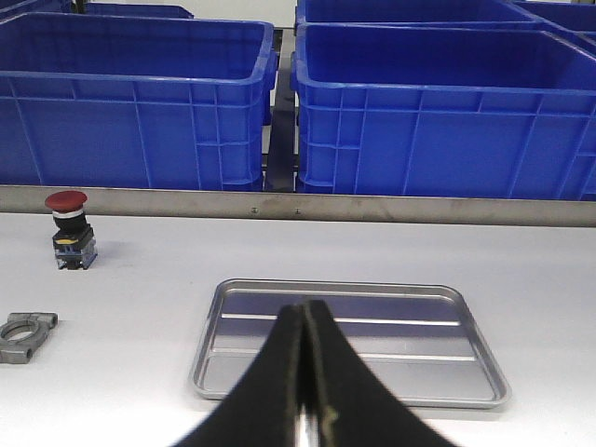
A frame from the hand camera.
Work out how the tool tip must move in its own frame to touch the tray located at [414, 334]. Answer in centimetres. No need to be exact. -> Measured from the fingertips in the gripper's own frame, the tray located at [414, 334] lies 10 cm to the right, 17 cm down and 24 cm forward.
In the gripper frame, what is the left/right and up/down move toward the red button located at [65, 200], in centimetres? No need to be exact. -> The gripper should go 23 cm to the left and 8 cm down.
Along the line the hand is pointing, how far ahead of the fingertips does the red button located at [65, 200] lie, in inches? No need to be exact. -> Around 13 in to go.
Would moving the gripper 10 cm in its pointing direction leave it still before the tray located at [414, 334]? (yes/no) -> Yes.
